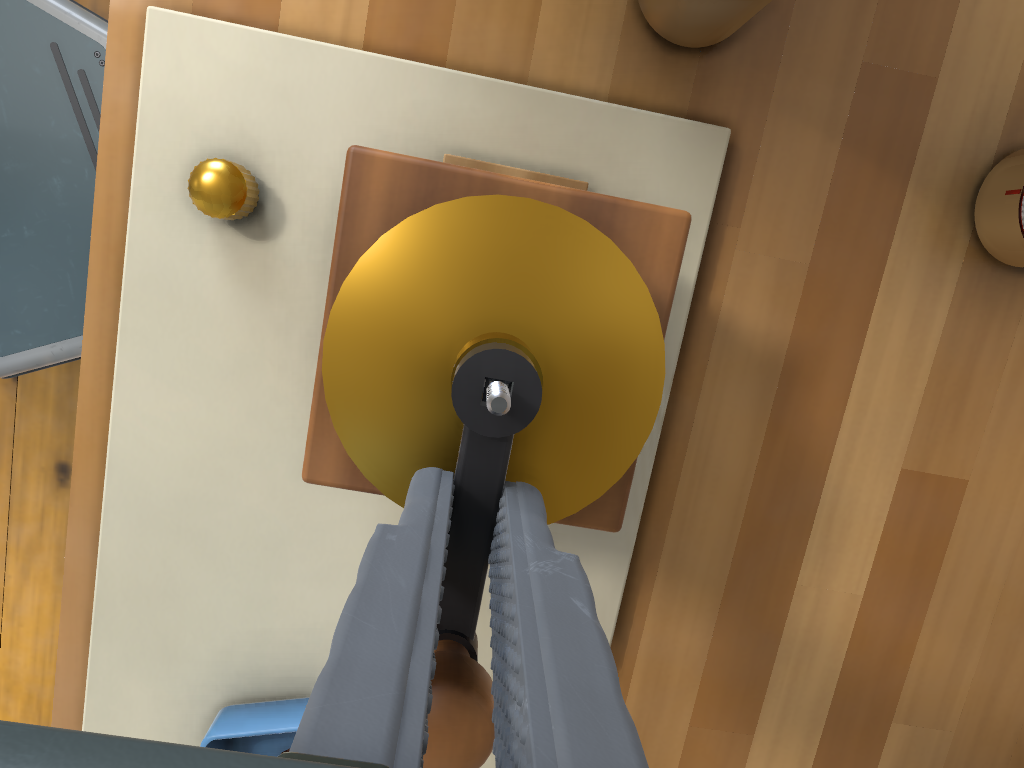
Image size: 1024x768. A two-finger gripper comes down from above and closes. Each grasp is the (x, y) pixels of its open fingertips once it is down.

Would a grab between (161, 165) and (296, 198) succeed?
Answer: Yes

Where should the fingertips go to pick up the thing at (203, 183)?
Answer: [[220, 241], [236, 138]]

